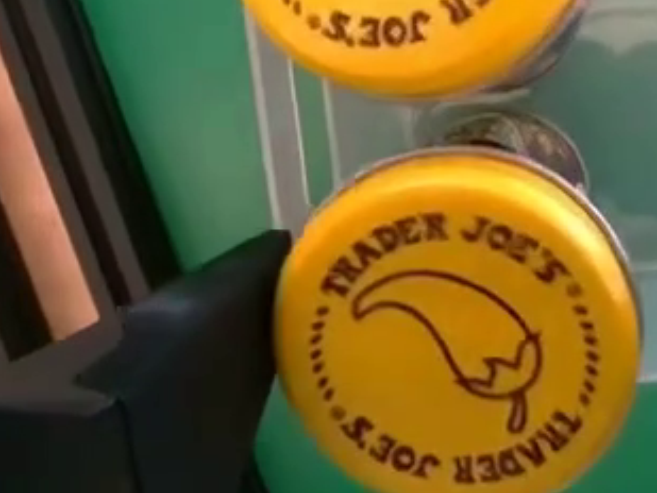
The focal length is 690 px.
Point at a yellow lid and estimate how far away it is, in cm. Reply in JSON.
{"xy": [456, 315], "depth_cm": 8.5}
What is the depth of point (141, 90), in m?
0.21
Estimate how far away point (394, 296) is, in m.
0.09
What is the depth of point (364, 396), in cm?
8.8
